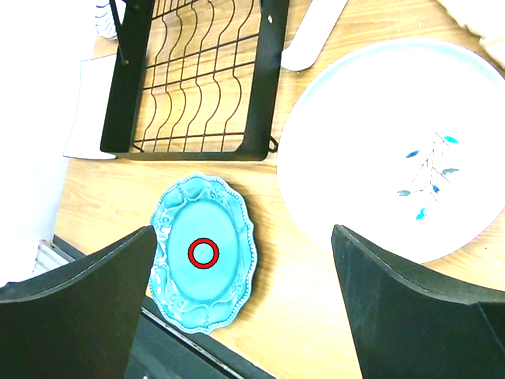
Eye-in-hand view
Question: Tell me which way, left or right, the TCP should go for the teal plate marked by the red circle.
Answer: left

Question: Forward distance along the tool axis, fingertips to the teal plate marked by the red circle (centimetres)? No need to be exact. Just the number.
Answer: 12

